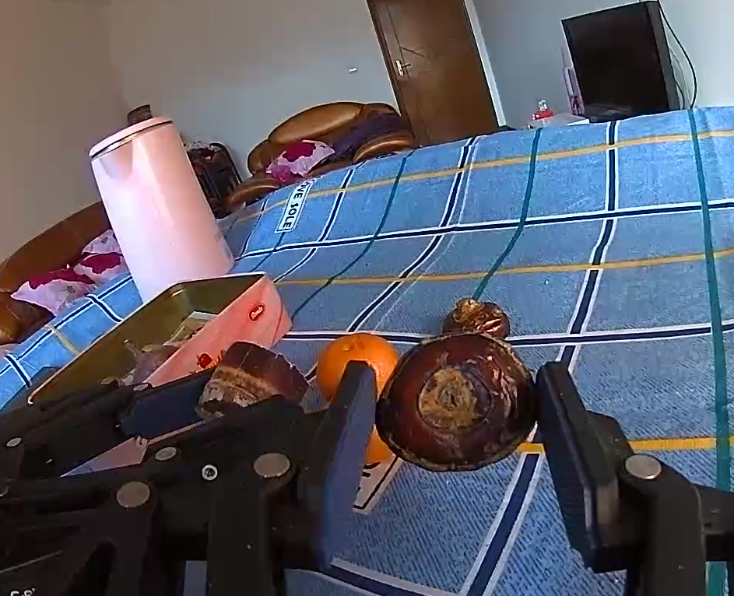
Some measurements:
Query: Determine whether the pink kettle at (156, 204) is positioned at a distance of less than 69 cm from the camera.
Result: Yes
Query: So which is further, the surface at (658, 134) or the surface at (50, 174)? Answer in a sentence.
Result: The surface at (50, 174) is more distant.
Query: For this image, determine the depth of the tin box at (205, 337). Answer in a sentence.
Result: That's 31 cm.
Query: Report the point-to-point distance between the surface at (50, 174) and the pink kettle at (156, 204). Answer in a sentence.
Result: I get 345 cm.
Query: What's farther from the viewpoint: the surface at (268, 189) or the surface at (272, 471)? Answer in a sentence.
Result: The surface at (268, 189) lies farther out.
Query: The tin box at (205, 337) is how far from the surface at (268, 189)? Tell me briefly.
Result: Approximately 334 cm.
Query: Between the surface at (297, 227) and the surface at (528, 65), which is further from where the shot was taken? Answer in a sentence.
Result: The surface at (528, 65) is the more distant one.
